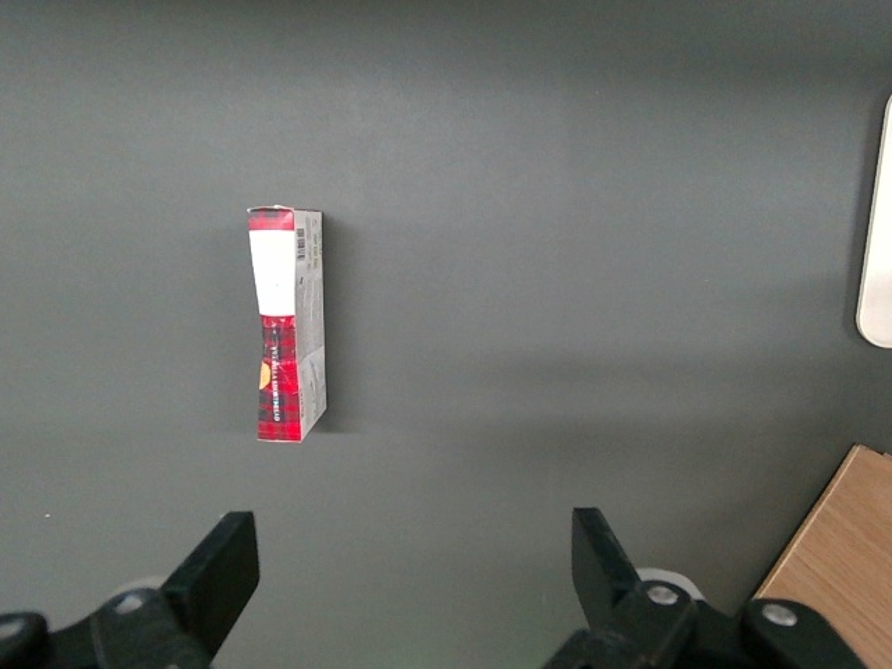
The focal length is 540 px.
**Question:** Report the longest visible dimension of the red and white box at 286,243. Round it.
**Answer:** 8 inches.

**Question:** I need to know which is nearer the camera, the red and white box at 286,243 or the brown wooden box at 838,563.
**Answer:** The red and white box.

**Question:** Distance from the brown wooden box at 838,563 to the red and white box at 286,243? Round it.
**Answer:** 24 inches.

